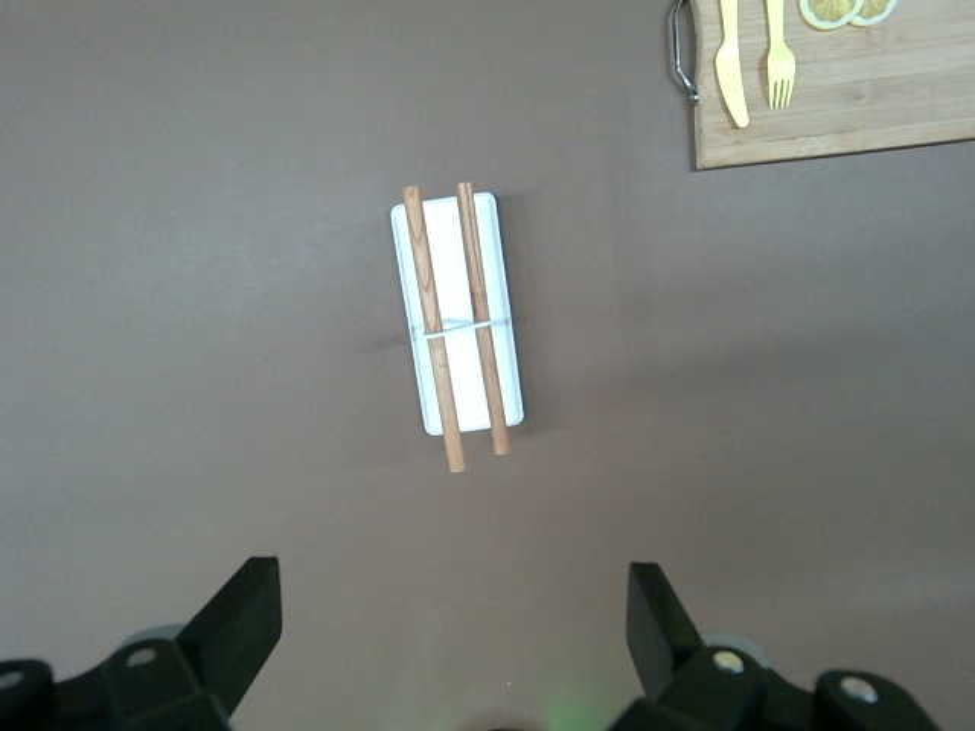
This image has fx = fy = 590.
**The gripper tips — how far from the wooden stick near x=465, y=191? Roughly is fine.**
0.39 m

